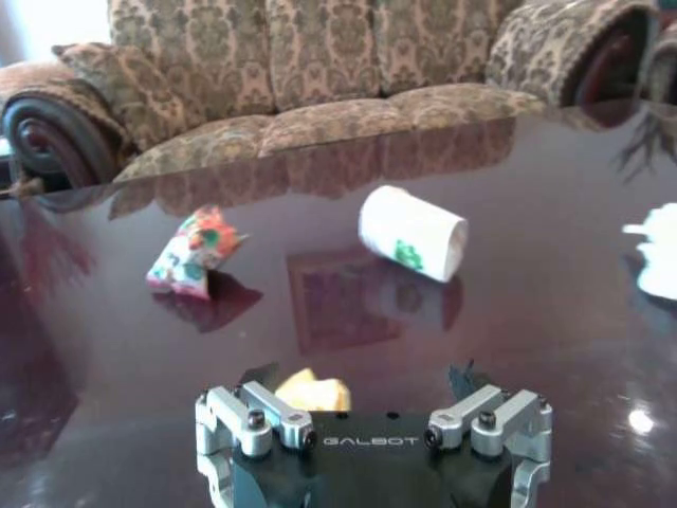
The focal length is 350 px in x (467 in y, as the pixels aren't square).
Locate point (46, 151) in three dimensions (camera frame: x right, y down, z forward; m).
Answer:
(-1.060, -0.290, 1.228)

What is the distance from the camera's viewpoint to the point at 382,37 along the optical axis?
169.6cm

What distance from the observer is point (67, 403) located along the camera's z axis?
1.061ft

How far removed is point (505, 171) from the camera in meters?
0.64

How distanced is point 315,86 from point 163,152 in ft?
2.55

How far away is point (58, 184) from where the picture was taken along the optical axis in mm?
1297

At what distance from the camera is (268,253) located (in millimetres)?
504

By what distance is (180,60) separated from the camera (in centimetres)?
166.7

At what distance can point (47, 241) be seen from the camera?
25.11 inches

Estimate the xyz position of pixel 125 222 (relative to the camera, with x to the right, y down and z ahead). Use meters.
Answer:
(-0.422, -0.054, 0.669)

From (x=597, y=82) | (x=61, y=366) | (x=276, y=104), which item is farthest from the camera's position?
(x=276, y=104)

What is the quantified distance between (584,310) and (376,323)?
207mm

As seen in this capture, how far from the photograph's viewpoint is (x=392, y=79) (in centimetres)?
171.8

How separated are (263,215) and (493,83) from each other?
1.47 metres

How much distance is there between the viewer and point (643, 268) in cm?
37.9

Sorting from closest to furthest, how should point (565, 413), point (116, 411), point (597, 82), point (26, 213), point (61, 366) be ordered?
point (565, 413) → point (116, 411) → point (61, 366) → point (26, 213) → point (597, 82)

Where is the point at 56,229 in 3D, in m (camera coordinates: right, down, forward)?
(-0.568, -0.046, 0.683)

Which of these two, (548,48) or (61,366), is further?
(548,48)

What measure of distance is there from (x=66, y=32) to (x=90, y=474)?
2358mm

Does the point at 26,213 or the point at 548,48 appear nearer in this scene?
the point at 26,213

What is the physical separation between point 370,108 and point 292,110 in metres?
0.47

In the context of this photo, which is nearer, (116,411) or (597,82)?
(116,411)

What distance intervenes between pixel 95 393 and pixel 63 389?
3.5 cm
